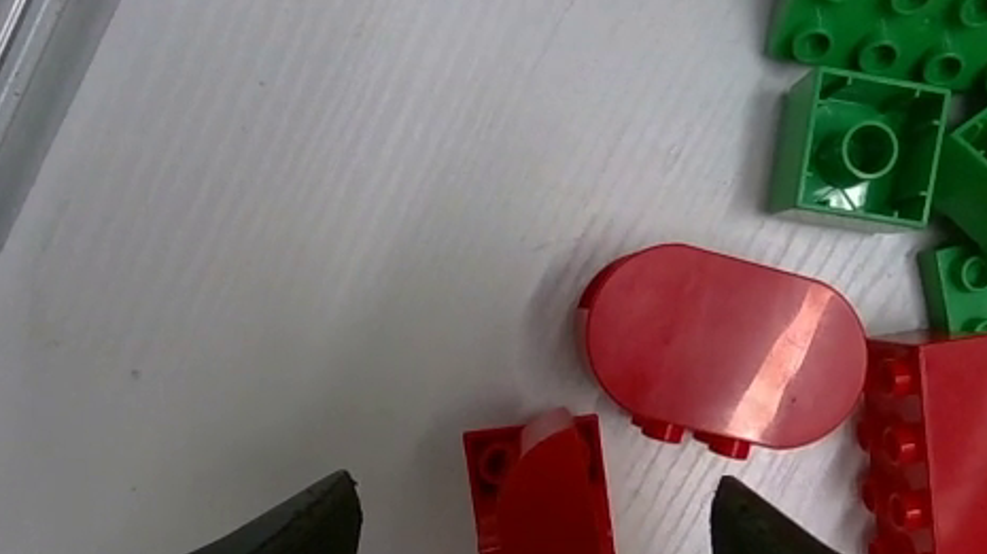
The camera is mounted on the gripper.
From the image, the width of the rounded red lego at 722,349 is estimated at 40 mm.
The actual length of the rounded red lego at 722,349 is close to 64 mm.
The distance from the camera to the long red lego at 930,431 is 187 mm.
